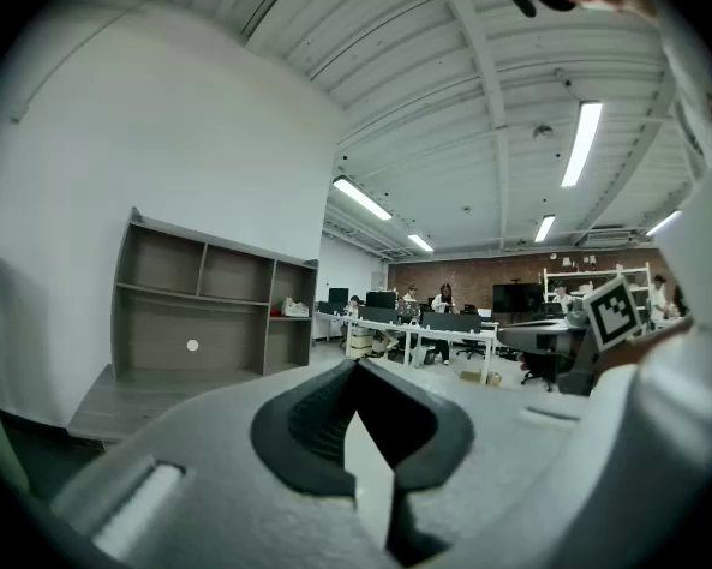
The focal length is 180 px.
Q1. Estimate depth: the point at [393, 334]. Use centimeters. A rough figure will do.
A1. Somewhere near 320 centimeters.

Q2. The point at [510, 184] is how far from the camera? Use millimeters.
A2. The point at [510, 184] sits about 1917 millimeters away.

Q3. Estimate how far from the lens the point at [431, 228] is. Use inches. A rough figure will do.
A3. Maybe 154 inches.

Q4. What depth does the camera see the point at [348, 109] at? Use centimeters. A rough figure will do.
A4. The point at [348, 109] sits about 132 centimeters away.

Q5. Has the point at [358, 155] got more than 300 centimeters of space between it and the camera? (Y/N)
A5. N.

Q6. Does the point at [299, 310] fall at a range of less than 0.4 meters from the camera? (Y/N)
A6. N.

